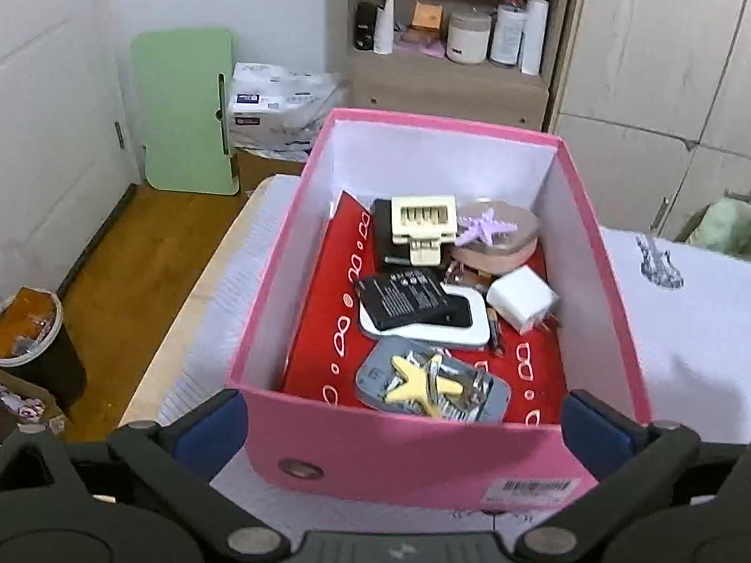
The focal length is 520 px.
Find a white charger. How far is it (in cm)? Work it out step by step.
Position in the image: (521, 299)
Endpoints: (501, 277), (544, 319)
Size in pixels = sqrt((544 - 501)^2 + (319 - 277)^2) = 60 px
Physical size ≈ 4.7 cm
Depth = focal length * physical size / size in pixels = 520 * 4.7 / 60 = 40.7 cm
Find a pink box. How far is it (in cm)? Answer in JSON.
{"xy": [360, 455], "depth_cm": 24.8}
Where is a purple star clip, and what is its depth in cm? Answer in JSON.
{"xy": [487, 227], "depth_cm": 41.9}
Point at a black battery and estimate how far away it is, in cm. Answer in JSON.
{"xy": [412, 299], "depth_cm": 38.1}
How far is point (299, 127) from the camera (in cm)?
130.4
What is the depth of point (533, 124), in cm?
112.7
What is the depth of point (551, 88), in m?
1.087
